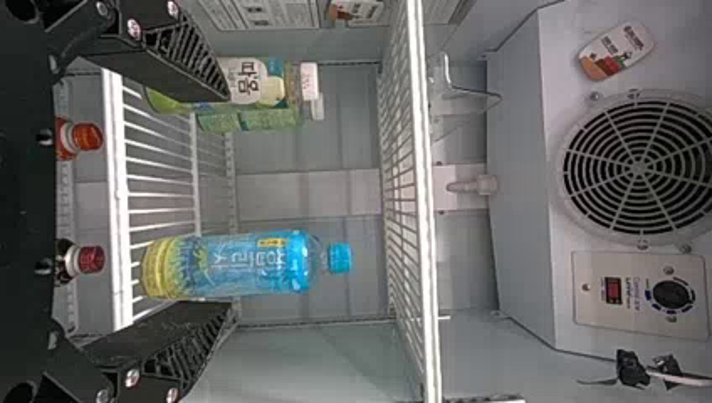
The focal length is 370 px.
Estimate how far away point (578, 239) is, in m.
0.472
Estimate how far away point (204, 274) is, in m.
0.358
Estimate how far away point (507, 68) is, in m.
0.580
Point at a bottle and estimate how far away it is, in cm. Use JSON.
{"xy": [262, 264], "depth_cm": 35.9}
